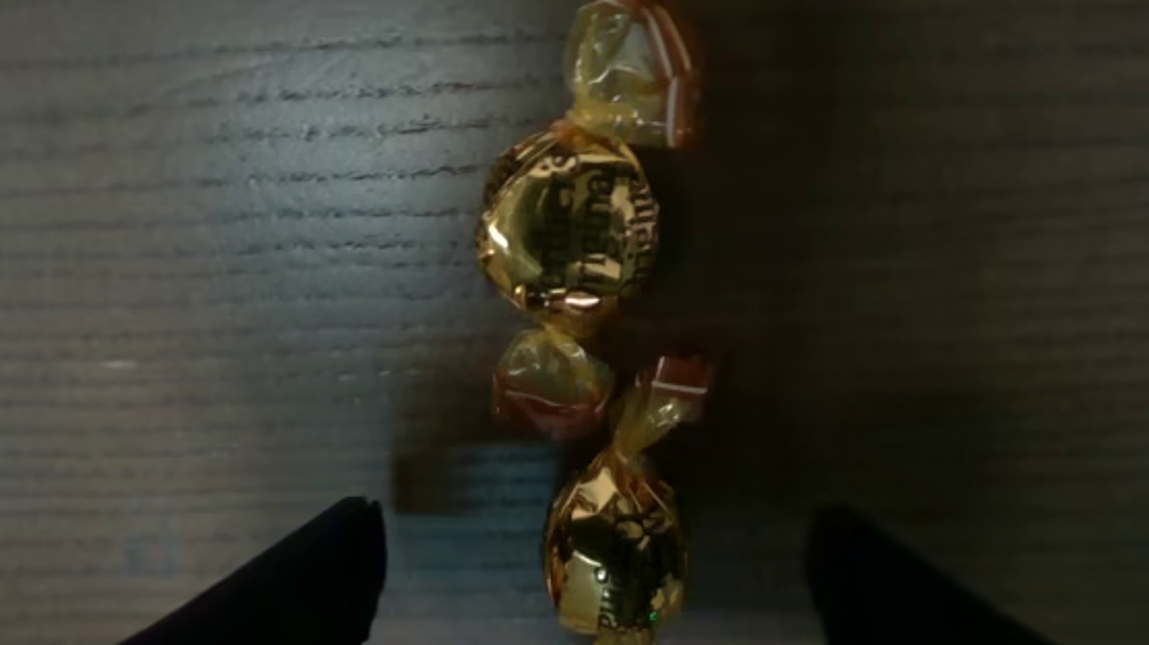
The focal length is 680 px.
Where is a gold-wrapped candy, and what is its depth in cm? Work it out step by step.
Position in the image: (615, 545)
Edges: (555, 499), (676, 513)
Apparent span = √((676 − 555)² + (513 − 499)²) = 122 px
Actual span ≈ 1.6 cm
Depth = focal length × actual span ÷ apparent span = 680 × 1.6 ÷ 122 = 8.9 cm
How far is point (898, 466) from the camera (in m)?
0.100
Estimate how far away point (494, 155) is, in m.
0.090
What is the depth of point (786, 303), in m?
0.095
